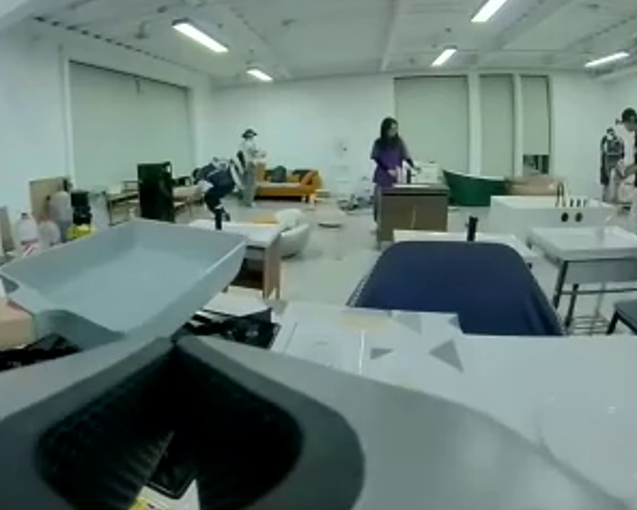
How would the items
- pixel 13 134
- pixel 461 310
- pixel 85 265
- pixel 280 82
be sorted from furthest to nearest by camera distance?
1. pixel 280 82
2. pixel 13 134
3. pixel 461 310
4. pixel 85 265

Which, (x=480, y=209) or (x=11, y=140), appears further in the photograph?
(x=480, y=209)

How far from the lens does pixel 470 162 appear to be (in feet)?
18.222

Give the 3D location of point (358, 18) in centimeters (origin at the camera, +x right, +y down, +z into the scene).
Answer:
(67.6, -266.8, 338.3)

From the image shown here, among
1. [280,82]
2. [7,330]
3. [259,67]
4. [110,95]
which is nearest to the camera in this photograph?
[7,330]

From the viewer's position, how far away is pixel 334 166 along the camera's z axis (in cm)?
584.4

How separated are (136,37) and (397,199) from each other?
3.883 metres

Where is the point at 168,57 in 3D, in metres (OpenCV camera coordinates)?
(-2.164, -3.131, 4.135)

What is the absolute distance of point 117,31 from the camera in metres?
2.827

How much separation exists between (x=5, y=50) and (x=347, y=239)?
14.676ft

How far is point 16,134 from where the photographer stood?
218.1 centimetres

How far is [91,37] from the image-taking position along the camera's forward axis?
111.04 inches

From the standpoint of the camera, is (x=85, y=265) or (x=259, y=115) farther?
(x=259, y=115)

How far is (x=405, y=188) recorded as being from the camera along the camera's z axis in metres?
3.883

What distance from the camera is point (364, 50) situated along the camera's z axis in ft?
14.958

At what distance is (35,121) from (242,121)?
12.613 ft

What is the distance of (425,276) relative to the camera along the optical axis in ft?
2.106

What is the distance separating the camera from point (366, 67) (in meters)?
5.166

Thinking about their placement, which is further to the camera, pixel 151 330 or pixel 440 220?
pixel 440 220

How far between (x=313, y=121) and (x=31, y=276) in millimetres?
5902

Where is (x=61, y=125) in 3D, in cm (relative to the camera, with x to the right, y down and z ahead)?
(-291.0, -145.5, 275.4)

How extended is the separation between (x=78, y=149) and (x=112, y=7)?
1.882 metres

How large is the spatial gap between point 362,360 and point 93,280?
279 mm
